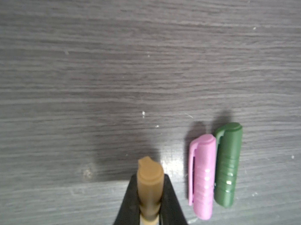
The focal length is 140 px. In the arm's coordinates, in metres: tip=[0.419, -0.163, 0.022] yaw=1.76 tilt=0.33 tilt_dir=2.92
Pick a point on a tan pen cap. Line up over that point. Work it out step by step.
Tan pen cap: pixel (149, 179)
Spot straight below the gripper: (147, 184)
Offset right in the picture ≈ -0.003 m
Offset up in the picture ≈ 0.022 m
Picture right, in the arm's axes = (cos(yaw), sin(yaw)) = (cos(1.76), sin(1.76)) = (-0.188, 0.982)
Picture up, in the arm's axes = (-sin(yaw), cos(yaw)) = (-0.982, -0.188)
Move = offset right × picture right + offset up × picture up = -0.003 × (-0.188, 0.982) + 0.022 × (-0.982, -0.188) = (-0.021, -0.007) m
New position = tip + move = (0.419, -0.163) + (-0.021, -0.007) = (0.398, -0.170) m
Length of the move = √((-0.021)² + (-0.007)²) = 0.022 m
Already lined up (within 0.02 m)? 0.022 ≥ 0.02, so no
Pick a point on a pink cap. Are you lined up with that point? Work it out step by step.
Pink cap: pixel (203, 177)
Spot straight below the gripper: (147, 184)
Offset right in the picture ≈ 0.037 m
Offset up in the picture ≈ 0.003 m
Picture right, in the arm's axes = (cos(yaw), sin(yaw)) = (cos(1.76), sin(1.76)) = (-0.188, 0.982)
Picture up, in the arm's axes = (-sin(yaw), cos(yaw)) = (-0.982, -0.188)
Move = offset right × picture right + offset up × picture up = 0.037 × (-0.188, 0.982) + 0.003 × (-0.982, -0.188) = (-0.010, 0.036) m
New position = tip + move = (0.419, -0.163) + (-0.010, 0.036) = (0.409, -0.127) m
Length of the move = √((-0.010)² + 0.036²) = 0.037 m
Lined up (within 0.02 m)? 0.037 ≥ 0.02, so no
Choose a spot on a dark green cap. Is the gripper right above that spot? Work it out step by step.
Dark green cap: pixel (227, 166)
Spot straight below the gripper: (147, 184)
Offset right in the picture ≈ 0.055 m
Offset up in the picture ≈ 0.010 m
Picture right, in the arm's axes = (cos(yaw), sin(yaw)) = (cos(1.76), sin(1.76)) = (-0.188, 0.982)
Picture up, in the arm's axes = (-sin(yaw), cos(yaw)) = (-0.982, -0.188)
Move = offset right × picture right + offset up × picture up = 0.055 × (-0.188, 0.982) + 0.010 × (-0.982, -0.188) = (-0.020, 0.052) m
New position = tip + move = (0.419, -0.163) + (-0.020, 0.052) = (0.399, -0.111) m
Length of the move = √((-0.020)² + 0.052²) = 0.056 m
Lined up (within 0.02 m)? 0.056 ≥ 0.02, so no
